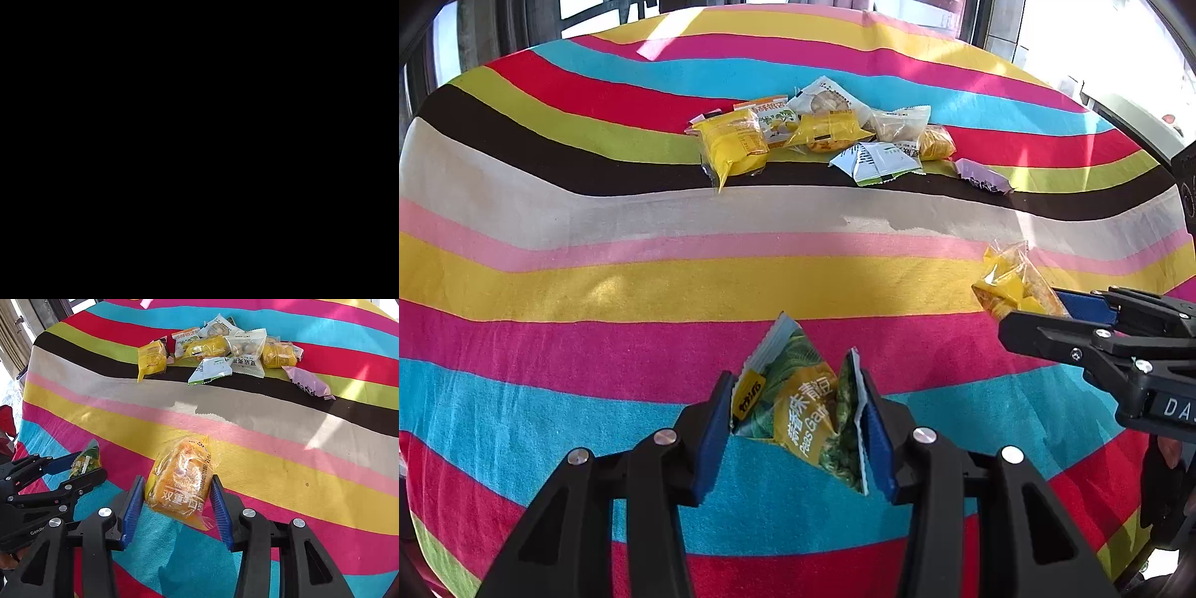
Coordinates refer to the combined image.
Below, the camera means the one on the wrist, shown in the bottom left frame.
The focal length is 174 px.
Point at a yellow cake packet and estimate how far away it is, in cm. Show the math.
Pixel: (181, 480)
Endpoints: (147, 481), (211, 482)
Apparent size = sqrt((211 - 147)**2 + (482 - 481)**2) = 64 px
Physical size ~ 4.2 cm
Depth = focal length * physical size / apparent size = 174 * 4.2 / 64 = 11.4 cm
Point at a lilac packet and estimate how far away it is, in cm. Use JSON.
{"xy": [308, 383], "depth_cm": 16.6}
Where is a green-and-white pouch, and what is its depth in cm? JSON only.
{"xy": [211, 370], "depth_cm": 20.5}
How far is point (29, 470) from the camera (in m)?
0.14
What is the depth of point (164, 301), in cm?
32.7
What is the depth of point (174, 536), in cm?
12.6
